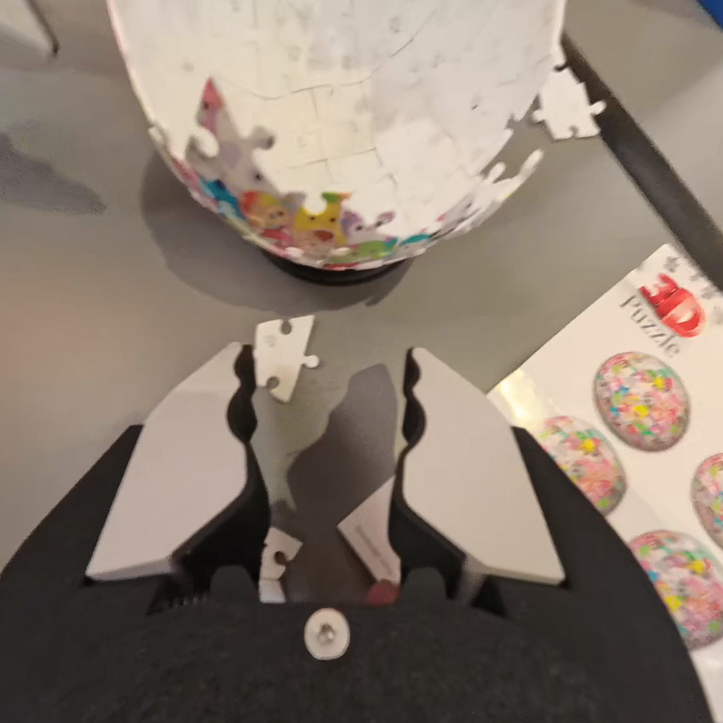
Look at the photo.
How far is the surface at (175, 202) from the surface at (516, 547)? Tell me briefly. Between the surface at (175, 202) and the surface at (516, 547), the distance is 19.5 centimeters.
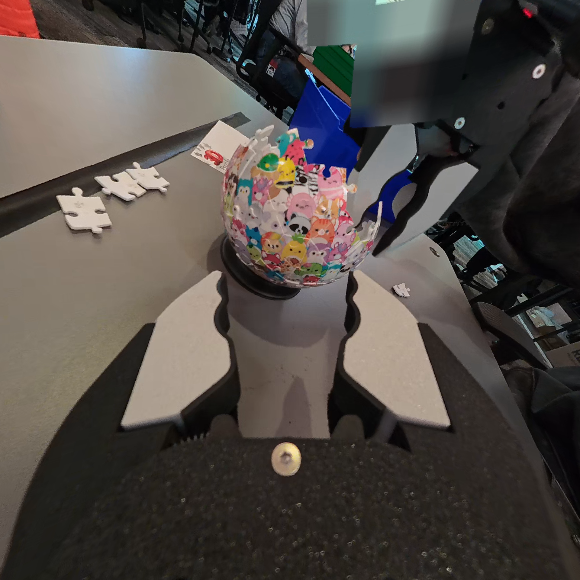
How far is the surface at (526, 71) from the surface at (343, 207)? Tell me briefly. Between the surface at (526, 71) and the surface at (343, 207), the distance is 12.9 centimeters.
